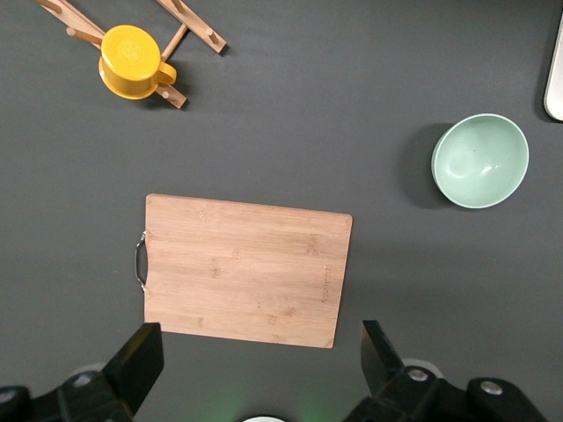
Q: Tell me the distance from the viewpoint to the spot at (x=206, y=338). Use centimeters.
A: roughly 60.0 cm
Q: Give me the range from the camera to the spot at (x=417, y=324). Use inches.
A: roughly 23.3 in
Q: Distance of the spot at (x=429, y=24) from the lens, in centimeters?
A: roughly 49.6 cm
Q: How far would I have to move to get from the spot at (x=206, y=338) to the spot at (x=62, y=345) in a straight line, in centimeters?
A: roughly 26.0 cm
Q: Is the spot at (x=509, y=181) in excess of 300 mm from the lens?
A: yes
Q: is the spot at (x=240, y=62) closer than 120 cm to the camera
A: yes
